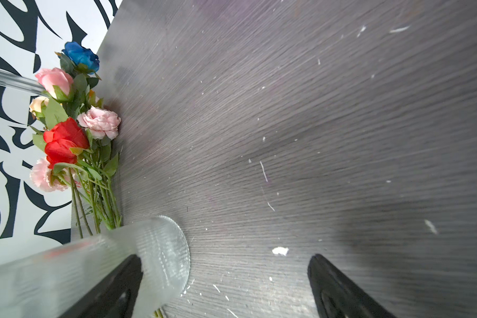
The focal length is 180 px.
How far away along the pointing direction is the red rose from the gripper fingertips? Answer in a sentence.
Projected onto the approach axis, the distance from the fingertips to the red rose comes to 8.9 inches.
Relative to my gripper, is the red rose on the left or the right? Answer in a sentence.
Horizontally, the red rose is offset from the gripper to the left.
